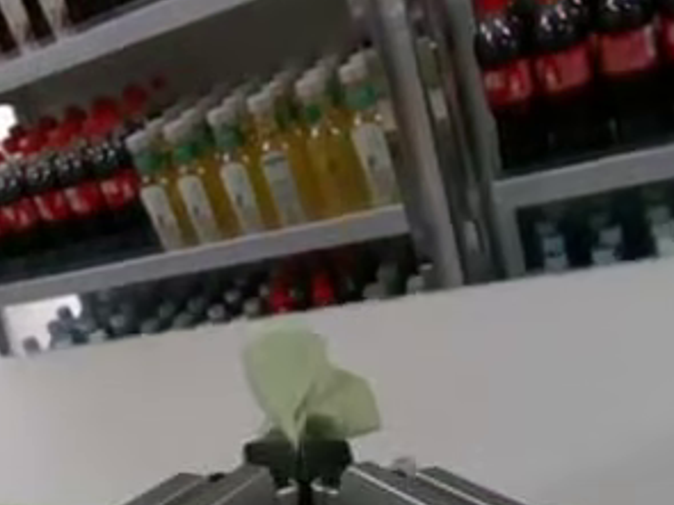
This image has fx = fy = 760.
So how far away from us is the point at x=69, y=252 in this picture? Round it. 128 cm.
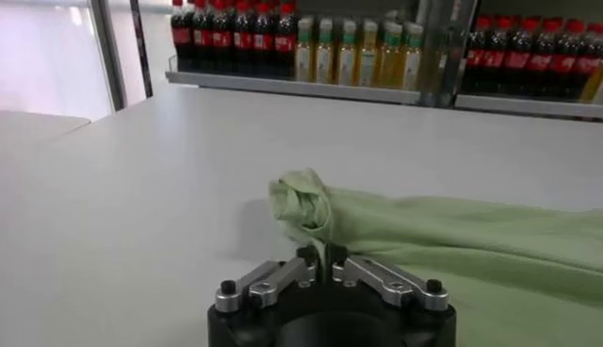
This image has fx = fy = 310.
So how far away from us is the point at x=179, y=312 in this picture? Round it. 19 cm.
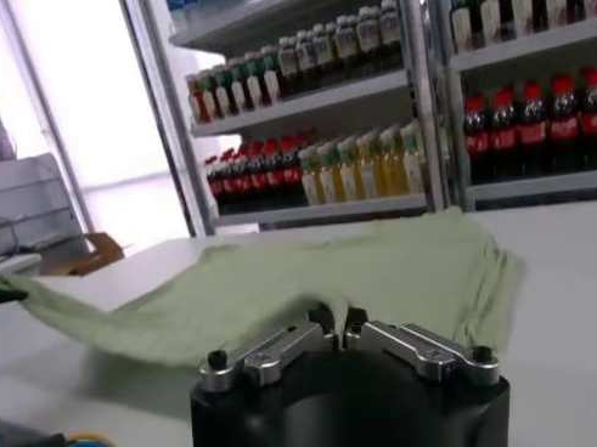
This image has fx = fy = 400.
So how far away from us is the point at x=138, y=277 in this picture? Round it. 85 cm.
